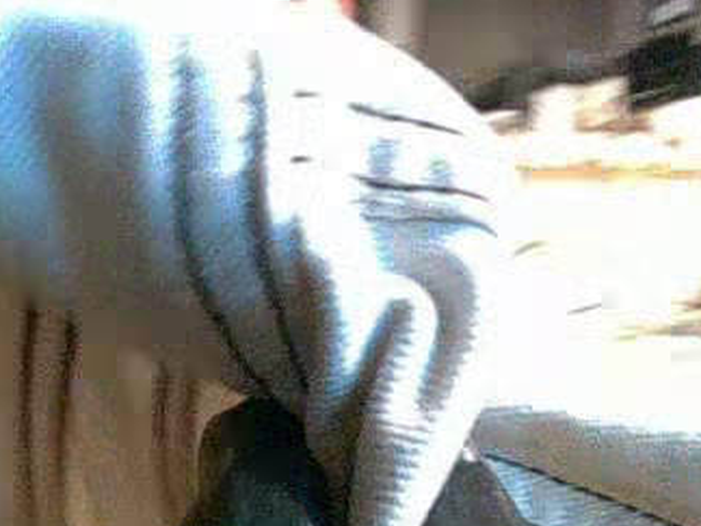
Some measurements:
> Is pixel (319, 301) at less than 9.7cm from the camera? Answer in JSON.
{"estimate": true}
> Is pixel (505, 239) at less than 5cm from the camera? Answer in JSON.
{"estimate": false}
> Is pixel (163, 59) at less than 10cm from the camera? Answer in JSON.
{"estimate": true}
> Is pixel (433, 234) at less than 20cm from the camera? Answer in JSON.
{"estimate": true}
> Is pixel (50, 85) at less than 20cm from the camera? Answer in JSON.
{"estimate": true}
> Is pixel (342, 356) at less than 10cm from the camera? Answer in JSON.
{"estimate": true}
